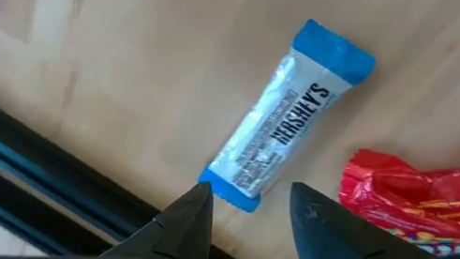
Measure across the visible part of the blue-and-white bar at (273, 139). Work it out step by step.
True size ≈ 9.0 cm
Edge pixels: (230, 203), (344, 38)
Size in the image = √((344 - 230)² + (203 - 38)²) = 201 px
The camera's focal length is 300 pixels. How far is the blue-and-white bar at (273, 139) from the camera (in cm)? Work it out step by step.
Depth = focal length · true size / size in the image = 300 · 9.0 / 201 = 13.4 cm
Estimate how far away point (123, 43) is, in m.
0.15
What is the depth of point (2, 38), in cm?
16.3
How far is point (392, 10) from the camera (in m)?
0.11
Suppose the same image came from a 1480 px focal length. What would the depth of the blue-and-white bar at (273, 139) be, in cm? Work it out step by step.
Depth = focal length · true size / size in the image = 1480 · 9.0 / 201 = 66.3 cm
